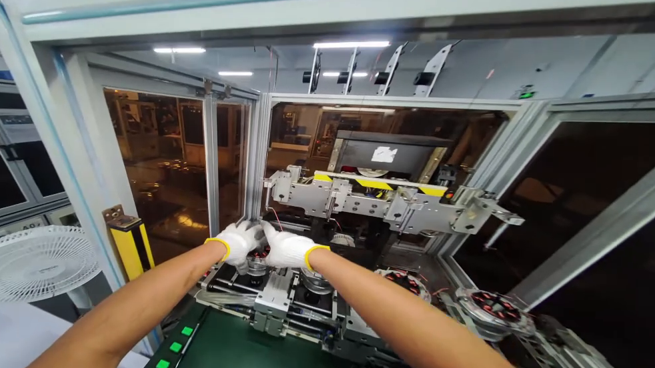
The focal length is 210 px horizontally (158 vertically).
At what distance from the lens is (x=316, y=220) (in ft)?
2.383

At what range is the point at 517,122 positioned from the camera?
926 mm

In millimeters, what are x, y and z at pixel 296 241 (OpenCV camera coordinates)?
(-58, 145, 397)

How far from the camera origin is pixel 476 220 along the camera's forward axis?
2.085 feet

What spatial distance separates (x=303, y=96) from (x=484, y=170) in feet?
2.682

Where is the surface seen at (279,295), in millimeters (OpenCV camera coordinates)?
(-88, 276, 386)

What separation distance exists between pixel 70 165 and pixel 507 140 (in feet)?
3.996

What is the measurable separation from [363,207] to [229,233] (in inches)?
15.17

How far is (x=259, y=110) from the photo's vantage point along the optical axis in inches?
33.43

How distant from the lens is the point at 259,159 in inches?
38.82

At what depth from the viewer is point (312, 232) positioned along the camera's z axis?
0.736 m

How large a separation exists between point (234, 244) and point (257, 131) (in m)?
0.716

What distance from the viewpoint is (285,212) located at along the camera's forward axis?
101.6cm

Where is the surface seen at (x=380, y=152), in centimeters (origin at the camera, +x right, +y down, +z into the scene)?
(12.8, -11.0, 61.0)

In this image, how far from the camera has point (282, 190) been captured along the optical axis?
1.991 ft

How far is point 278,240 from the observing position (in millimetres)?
385
